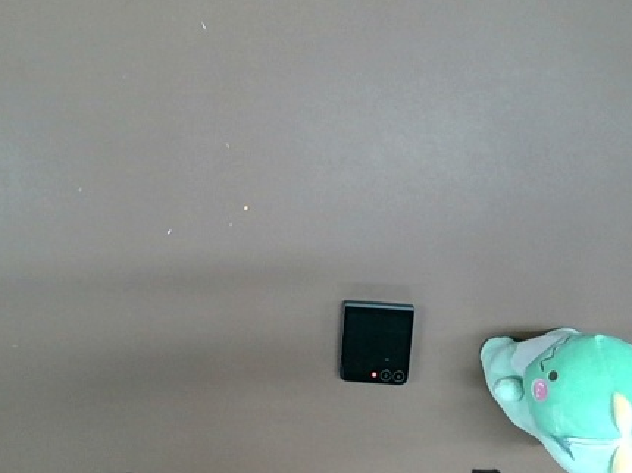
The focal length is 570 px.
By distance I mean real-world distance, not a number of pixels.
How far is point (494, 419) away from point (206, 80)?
1.481ft

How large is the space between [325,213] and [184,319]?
181mm

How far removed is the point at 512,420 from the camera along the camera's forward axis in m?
0.528

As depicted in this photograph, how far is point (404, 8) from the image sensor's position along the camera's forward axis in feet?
1.813

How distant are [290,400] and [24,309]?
0.291 metres

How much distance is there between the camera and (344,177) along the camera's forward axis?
0.567 meters

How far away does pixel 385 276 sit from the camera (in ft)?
1.878

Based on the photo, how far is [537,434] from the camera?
481mm

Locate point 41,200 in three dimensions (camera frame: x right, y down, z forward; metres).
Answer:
(-0.275, -0.035, 0.585)

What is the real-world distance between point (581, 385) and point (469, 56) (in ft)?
1.058

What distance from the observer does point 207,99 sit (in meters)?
0.569

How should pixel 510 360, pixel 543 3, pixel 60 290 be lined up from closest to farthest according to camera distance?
1. pixel 510 360
2. pixel 543 3
3. pixel 60 290

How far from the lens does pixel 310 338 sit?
581 mm

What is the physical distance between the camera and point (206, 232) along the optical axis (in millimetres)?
579

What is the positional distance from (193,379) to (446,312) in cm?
27.1

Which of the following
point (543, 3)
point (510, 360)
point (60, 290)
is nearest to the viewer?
point (510, 360)

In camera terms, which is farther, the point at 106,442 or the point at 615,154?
the point at 106,442

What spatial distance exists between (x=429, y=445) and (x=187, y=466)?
26.0 cm

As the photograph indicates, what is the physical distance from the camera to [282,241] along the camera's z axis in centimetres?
57.6

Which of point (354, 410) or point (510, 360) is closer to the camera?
point (510, 360)

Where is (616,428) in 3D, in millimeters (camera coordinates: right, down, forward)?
(218, 139, 392)

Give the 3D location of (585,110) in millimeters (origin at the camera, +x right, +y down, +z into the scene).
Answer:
(263, -122, 550)

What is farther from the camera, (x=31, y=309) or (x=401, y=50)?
(x=31, y=309)
